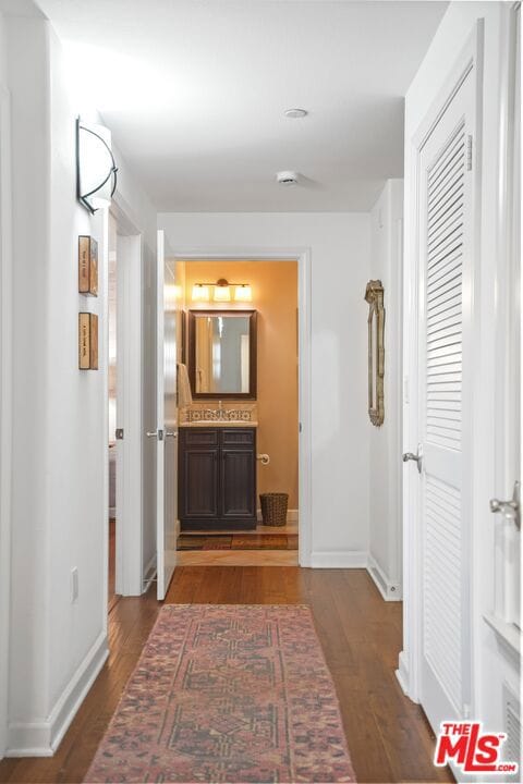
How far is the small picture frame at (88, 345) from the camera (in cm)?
294.5
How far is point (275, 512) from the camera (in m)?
6.594
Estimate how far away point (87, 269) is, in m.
2.939
